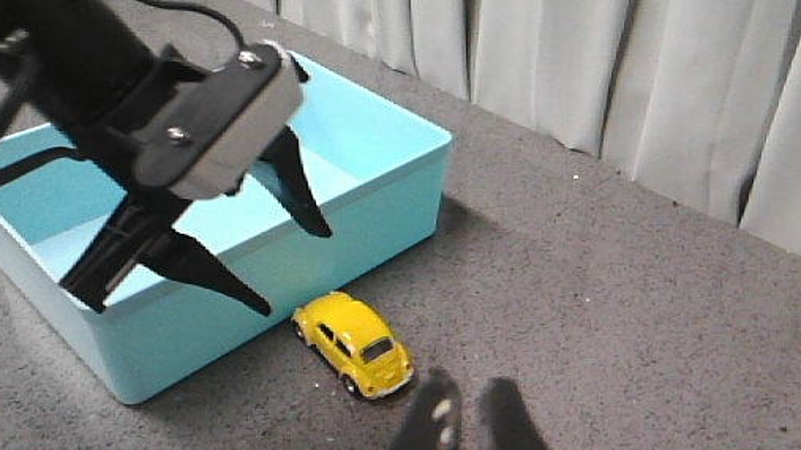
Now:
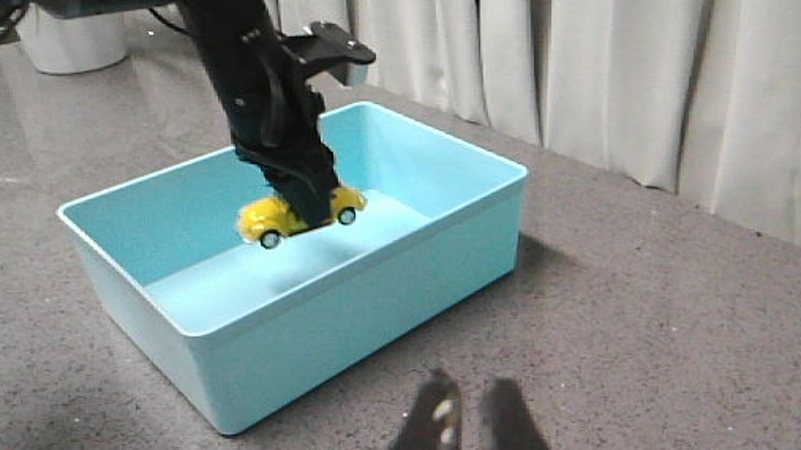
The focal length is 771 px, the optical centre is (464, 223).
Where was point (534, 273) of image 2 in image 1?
[454, 238]
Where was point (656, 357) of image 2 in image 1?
[569, 328]
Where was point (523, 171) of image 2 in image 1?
[449, 136]
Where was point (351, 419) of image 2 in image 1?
[260, 388]
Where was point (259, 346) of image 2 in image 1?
[163, 317]
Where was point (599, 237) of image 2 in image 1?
[521, 202]
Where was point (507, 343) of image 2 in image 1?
[424, 311]
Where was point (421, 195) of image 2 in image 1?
[344, 152]
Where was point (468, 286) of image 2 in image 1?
[387, 251]
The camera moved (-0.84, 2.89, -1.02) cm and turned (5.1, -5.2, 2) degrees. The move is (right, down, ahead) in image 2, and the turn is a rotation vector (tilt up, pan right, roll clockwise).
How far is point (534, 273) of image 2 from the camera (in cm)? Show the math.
Same point in image 1: (454, 238)
Lens distortion: small
With the camera's turn undone = (454, 238) rotated by (-5.1, 5.2, -2) degrees = (526, 306)
Shift in y = 306 − 273 = 33 px
Pixels from centre = 306 − 223 = 83 px
Depth = (focal length × move down − pixels from centre × move ahead) ÷ shift = (771 × 2.89 − 83 × (-1.02)) ÷ 33 = (2228.19 − (-84.66)) ÷ 33 = 2312.85 ÷ 33 = 70.1 cm
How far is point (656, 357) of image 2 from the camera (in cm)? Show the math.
Same point in image 1: (569, 328)
Lens distortion: small
With the camera's turn undone = (569, 328) rotated by (-5.1, 5.2, -2) degrees = (649, 396)
Shift in y = 396 − 357 = 39 px
Pixels from centre = 396 − 223 = 173 px
Depth = (focal length × move down − pixels from centre × move ahead) ÷ shift = (771 × 2.89 − 173 × (-1.02)) ÷ 39 = (2228.19 − (-176.46)) ÷ 39 = 2404.65 ÷ 39 = 61.7 cm
